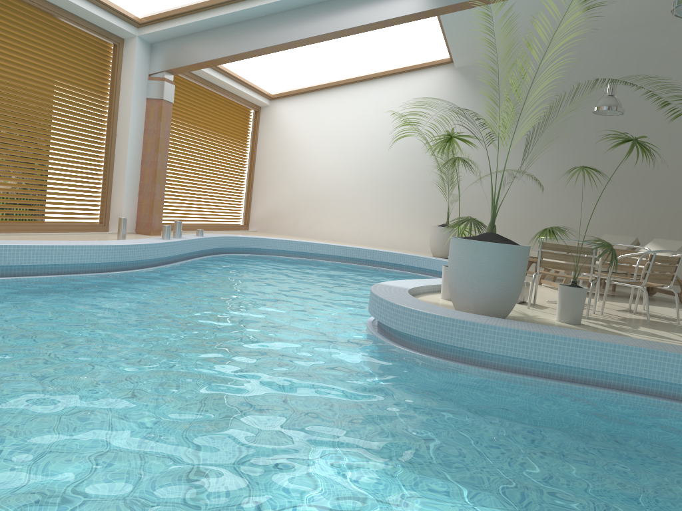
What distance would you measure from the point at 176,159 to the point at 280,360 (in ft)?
27.7

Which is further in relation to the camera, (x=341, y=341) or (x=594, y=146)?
(x=594, y=146)

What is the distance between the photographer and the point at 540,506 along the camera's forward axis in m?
2.24

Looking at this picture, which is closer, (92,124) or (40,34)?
(40,34)

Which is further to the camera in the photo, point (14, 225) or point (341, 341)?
point (14, 225)

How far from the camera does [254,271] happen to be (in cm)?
848

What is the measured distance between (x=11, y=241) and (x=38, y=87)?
9.75 ft

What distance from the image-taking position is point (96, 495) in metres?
1.96

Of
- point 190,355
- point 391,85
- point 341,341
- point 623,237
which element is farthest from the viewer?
point 391,85

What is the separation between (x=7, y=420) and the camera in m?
2.47

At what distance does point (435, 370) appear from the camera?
4.08 meters

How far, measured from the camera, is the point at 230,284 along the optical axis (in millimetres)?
7004

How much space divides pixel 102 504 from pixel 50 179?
7565 millimetres

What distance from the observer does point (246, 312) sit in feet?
17.7

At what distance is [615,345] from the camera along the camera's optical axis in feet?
13.2

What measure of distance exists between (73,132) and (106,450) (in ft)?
24.7

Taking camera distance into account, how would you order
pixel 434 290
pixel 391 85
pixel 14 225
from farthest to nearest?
pixel 391 85, pixel 14 225, pixel 434 290

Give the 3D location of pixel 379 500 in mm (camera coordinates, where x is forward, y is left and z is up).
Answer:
(2141, -141, -887)

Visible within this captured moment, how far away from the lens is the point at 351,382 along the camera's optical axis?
3.56m

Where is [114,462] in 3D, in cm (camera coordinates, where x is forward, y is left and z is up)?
(220, 84, -77)

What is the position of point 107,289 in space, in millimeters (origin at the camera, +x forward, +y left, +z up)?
(5746, 2271, -334)

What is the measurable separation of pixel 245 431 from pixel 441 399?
129cm

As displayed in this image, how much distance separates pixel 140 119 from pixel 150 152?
54cm
